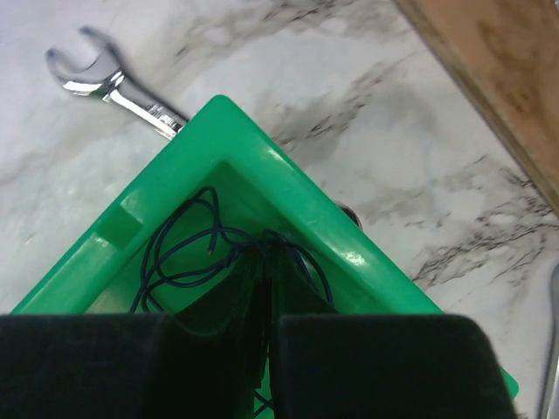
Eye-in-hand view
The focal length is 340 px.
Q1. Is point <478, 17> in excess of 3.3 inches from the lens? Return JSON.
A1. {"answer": true}

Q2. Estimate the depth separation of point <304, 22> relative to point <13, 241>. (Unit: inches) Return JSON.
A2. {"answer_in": 0.9}

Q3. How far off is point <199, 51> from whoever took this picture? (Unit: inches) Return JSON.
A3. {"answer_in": 5.7}

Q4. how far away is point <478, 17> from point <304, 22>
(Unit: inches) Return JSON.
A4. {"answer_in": 3.3}

